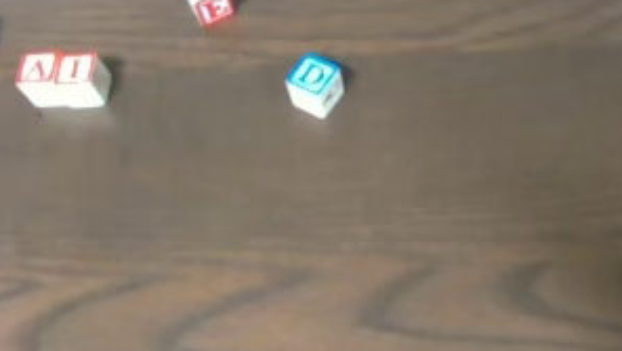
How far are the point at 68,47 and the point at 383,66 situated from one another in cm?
26.6

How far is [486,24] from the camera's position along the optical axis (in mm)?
538

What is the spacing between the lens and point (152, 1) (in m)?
0.61

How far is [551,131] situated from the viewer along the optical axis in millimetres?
482

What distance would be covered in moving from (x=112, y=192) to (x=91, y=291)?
76 millimetres

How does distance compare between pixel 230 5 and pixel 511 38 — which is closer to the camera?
pixel 511 38

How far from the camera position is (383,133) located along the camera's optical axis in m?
0.51

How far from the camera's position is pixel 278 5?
582 mm

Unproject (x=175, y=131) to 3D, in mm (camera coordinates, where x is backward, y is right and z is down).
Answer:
(-537, -102, -33)

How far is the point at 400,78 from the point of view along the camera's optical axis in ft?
1.73

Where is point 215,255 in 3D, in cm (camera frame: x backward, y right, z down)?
(-48.1, -6.5, 5.6)

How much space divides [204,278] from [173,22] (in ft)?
0.77

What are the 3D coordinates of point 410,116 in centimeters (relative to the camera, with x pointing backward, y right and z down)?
(-50.8, 7.5, -4.4)

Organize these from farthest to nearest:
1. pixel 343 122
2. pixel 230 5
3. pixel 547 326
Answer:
pixel 230 5
pixel 343 122
pixel 547 326

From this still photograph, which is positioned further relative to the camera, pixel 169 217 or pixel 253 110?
pixel 253 110

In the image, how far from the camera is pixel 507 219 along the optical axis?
0.46m

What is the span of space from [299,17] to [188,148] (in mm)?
144

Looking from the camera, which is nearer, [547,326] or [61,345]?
[547,326]

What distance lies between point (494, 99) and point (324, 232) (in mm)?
162

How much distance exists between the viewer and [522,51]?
1.705ft

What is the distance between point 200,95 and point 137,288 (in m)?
0.16

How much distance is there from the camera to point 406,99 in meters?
0.52

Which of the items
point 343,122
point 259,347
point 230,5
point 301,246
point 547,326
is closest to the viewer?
point 547,326
